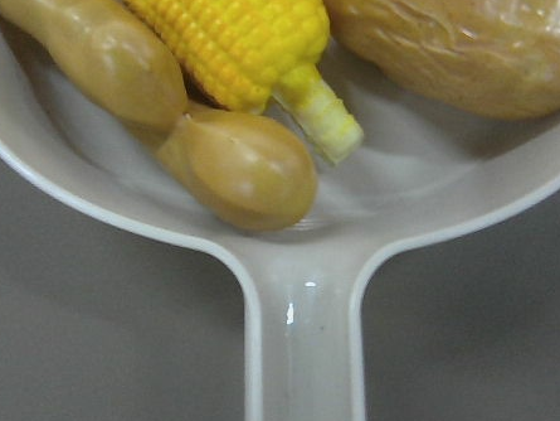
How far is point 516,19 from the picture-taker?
0.18m

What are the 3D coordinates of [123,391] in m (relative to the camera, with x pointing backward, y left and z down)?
(-0.214, 0.058, 0.067)

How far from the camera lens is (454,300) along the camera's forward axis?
224mm

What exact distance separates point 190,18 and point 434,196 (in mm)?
107

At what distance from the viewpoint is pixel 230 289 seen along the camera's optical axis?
21.8cm

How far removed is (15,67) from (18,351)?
4.03 inches

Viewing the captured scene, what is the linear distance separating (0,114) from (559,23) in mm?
173

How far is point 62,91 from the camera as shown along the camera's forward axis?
0.21 metres

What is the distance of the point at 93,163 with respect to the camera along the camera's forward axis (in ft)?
0.69

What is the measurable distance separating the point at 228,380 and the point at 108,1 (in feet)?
0.45

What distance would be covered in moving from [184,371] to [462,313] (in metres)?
0.11

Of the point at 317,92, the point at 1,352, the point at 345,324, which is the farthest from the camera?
the point at 1,352

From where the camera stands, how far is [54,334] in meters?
0.21

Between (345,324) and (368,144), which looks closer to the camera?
(345,324)

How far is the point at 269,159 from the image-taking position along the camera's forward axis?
0.17 m

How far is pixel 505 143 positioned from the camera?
8.60 inches

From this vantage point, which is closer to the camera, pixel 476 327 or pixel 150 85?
pixel 150 85

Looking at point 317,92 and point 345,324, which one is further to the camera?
point 317,92

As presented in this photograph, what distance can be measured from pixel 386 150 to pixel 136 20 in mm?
100

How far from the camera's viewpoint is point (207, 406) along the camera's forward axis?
0.709ft

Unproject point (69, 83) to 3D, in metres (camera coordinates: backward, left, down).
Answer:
(-0.212, 0.076, -0.046)

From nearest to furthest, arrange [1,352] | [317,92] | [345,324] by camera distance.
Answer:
[345,324] → [317,92] → [1,352]

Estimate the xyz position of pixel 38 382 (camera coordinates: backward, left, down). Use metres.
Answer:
(-0.212, 0.089, 0.064)
